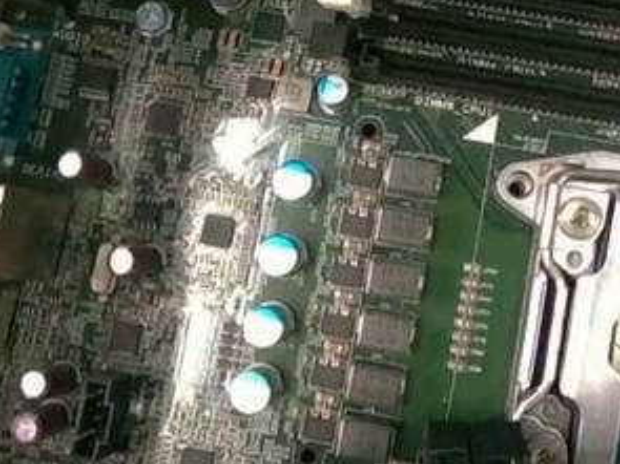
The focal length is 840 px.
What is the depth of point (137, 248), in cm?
16.4
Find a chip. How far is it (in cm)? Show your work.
Position in the image: (412, 179)
Edges: (388, 173), (442, 182)
Size in the image = √((442 − 388)² + (182 − 173)²) = 55 px
Real size ≈ 1.1 cm
Distance from the camera = focal length × real size ÷ size in the image = 840 × 1.1 ÷ 55 = 16.8 cm
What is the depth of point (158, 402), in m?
0.168
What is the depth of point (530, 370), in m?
0.164
